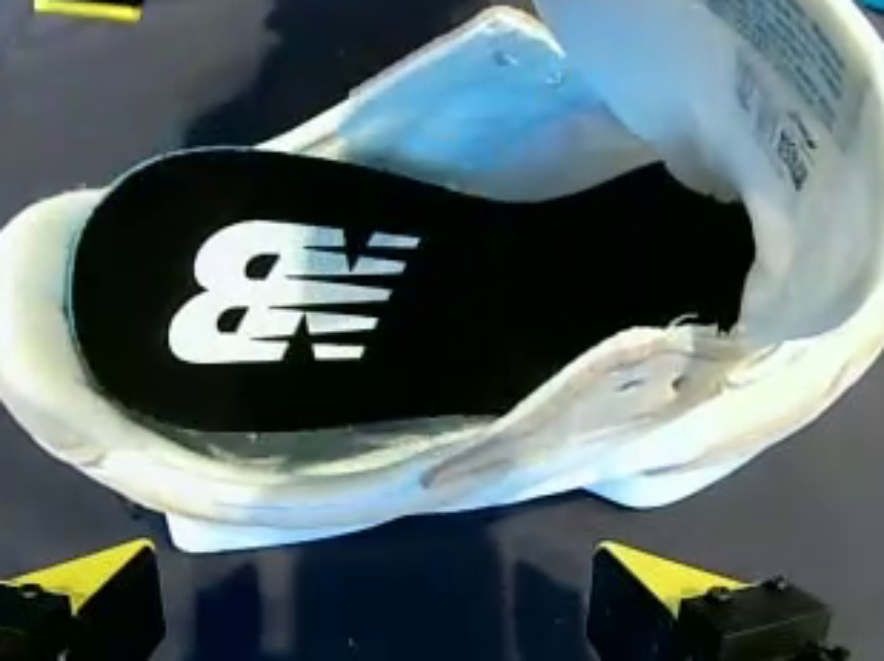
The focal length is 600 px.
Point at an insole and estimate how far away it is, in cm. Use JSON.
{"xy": [258, 290], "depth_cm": 12.0}
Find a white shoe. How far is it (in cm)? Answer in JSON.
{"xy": [696, 47], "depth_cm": 7.5}
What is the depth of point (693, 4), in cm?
6.8
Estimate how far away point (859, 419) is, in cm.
18.9
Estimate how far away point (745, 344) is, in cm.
9.0
